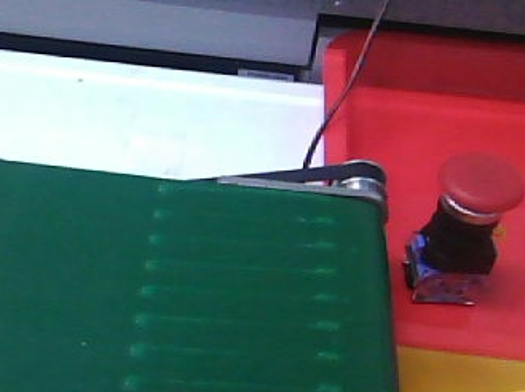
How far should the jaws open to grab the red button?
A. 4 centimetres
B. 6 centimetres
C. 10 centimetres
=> A
